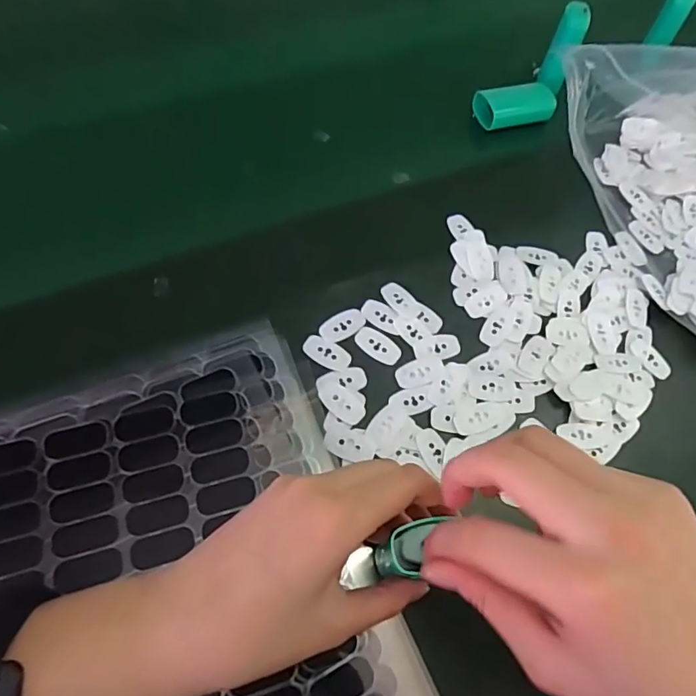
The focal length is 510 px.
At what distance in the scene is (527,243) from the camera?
0.372 meters

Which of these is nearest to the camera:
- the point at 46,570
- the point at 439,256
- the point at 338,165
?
the point at 46,570

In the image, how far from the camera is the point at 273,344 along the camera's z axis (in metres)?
0.315

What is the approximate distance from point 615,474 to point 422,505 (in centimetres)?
8.1

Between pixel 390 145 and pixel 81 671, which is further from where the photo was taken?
pixel 390 145

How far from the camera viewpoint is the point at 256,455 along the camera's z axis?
28.0cm

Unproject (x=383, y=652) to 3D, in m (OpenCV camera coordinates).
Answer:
(0.017, 0.148, 0.245)

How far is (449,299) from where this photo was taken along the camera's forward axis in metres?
0.344

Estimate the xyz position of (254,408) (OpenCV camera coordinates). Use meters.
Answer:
(-0.054, 0.034, 0.292)

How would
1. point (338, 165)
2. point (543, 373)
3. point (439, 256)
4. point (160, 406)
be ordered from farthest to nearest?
point (338, 165) → point (439, 256) → point (543, 373) → point (160, 406)

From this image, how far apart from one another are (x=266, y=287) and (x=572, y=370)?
0.676ft

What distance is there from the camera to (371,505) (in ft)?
0.665

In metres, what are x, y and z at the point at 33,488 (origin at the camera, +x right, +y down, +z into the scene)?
(-0.160, 0.071, 0.261)

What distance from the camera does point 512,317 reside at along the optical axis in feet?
1.116

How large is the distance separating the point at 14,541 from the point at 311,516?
15.7 cm

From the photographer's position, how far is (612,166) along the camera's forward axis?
0.407m

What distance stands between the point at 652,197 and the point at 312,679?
1.331 ft

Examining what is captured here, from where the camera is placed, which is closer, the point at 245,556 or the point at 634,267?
the point at 245,556

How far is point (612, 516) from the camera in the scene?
0.162m

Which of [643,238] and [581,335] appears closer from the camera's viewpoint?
[581,335]

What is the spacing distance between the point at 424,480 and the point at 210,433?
0.415 ft

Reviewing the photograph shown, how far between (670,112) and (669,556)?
0.411 m

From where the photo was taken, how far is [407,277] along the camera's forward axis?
34.8 cm
